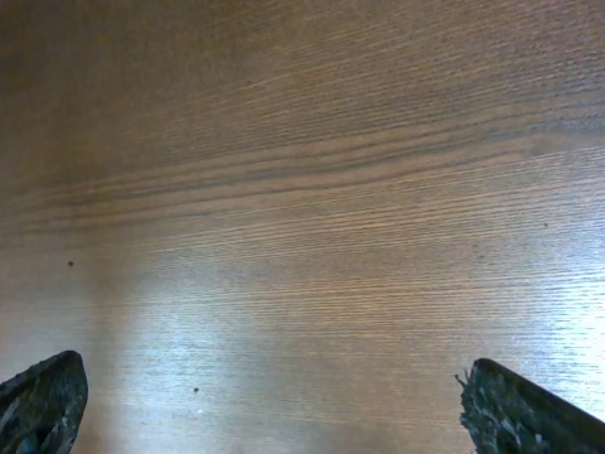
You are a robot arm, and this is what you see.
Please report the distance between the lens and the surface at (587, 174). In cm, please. 20.9 cm
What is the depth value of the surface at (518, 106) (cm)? 20.7 cm
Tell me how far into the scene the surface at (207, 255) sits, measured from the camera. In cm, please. 29.0 cm
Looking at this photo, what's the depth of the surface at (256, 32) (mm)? 229 mm
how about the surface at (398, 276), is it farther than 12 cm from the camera yes
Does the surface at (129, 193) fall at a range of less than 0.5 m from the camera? yes
